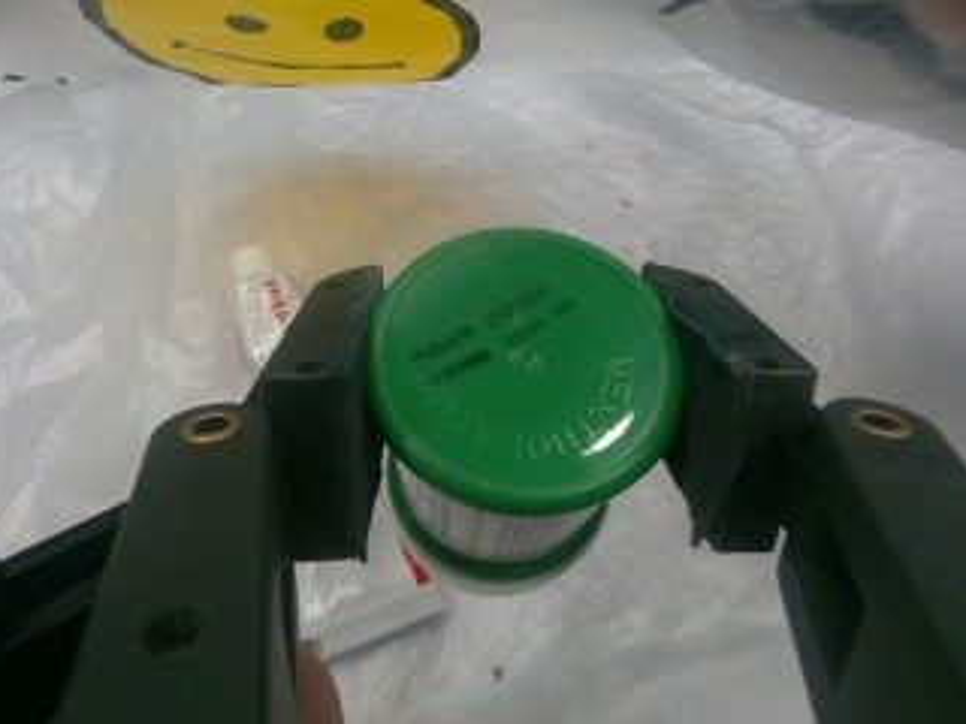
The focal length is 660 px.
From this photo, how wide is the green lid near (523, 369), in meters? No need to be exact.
0.04
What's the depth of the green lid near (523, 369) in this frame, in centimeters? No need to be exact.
8
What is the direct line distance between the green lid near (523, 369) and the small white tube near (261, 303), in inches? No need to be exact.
6
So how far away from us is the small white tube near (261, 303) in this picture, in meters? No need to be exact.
0.20
